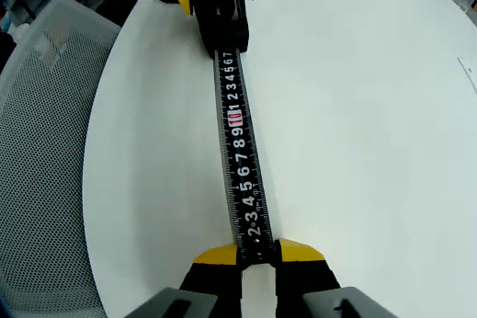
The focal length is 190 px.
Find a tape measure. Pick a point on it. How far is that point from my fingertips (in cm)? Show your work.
Where the fingertips would meet: pixel (266, 240), depth ≈ 12.5 cm
Tape measure: pixel (244, 188), depth ≈ 12.3 cm
Forward = object depth - fingertip depth = 12.3 - 12.5 = -0.2 cm
Right of the fingertips ≈ -1.4 cm
Down from the fingertips ≈ -3.8 cm
Straight-line distance = √(forward² + right² + down²) = √((-0.2)² + (-1.4)² + (-3.8)²) = 4.1 cm
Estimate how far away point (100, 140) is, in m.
0.155
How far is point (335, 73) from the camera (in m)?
0.161
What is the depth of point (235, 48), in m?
0.162
